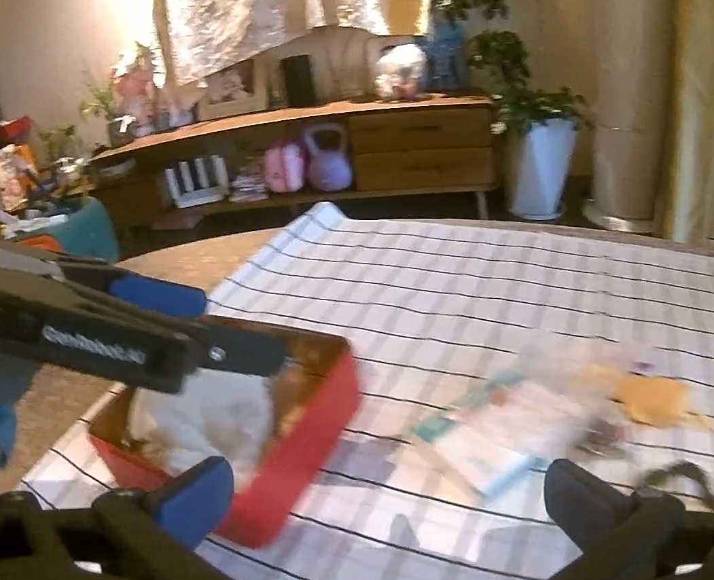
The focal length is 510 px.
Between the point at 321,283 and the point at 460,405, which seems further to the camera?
the point at 321,283

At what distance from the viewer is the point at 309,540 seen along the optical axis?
329mm

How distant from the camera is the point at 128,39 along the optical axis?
190.3 centimetres

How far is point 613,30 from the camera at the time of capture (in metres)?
1.396

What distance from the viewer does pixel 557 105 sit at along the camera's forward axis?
1629mm

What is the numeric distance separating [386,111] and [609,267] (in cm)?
129.2

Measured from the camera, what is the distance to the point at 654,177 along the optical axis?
156.2 cm

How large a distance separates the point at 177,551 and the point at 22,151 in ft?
9.229

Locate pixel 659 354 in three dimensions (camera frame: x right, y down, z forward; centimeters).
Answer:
(30.5, 5.9, 44.3)

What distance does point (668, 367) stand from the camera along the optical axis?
0.424 m

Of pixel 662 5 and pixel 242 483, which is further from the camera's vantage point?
pixel 662 5

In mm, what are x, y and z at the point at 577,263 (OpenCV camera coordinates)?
(284, -39, 615)

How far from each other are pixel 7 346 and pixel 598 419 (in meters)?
0.401

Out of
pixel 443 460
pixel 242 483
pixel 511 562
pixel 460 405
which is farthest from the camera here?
pixel 460 405

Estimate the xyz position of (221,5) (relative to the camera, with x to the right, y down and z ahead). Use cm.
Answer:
(-56.1, -116.1, 177.1)

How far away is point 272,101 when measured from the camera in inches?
79.81

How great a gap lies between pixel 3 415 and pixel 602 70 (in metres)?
1.888

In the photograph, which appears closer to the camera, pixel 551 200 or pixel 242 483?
pixel 242 483

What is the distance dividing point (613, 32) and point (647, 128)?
0.360m

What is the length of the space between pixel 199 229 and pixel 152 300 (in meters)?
2.024

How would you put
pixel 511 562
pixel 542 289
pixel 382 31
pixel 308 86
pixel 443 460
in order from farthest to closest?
pixel 308 86 → pixel 382 31 → pixel 542 289 → pixel 443 460 → pixel 511 562

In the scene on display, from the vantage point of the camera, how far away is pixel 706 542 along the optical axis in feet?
0.219

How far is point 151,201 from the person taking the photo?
2.074 meters
